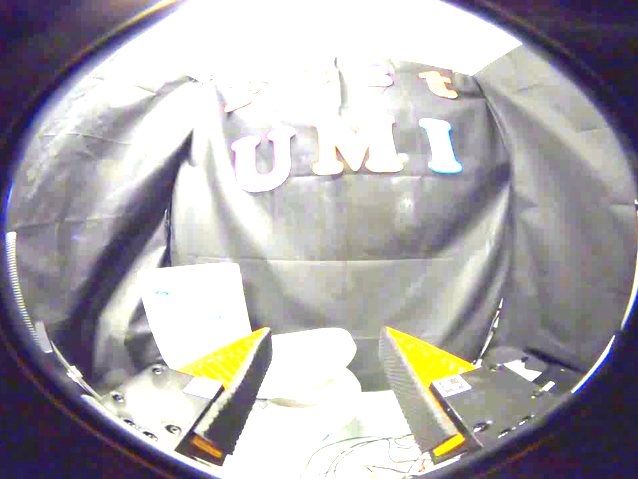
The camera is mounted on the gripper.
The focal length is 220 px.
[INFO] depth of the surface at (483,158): 68.3 centimetres
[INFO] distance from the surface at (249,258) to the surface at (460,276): 86.4 centimetres
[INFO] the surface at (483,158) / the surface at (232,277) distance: 113.1 centimetres
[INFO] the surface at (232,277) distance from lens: 65.9 centimetres
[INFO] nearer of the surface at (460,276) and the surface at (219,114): the surface at (460,276)
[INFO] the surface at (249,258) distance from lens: 86.4 centimetres
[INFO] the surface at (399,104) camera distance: 73.0 centimetres
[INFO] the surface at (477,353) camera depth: 68.9 centimetres
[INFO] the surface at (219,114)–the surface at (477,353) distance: 188.6 centimetres
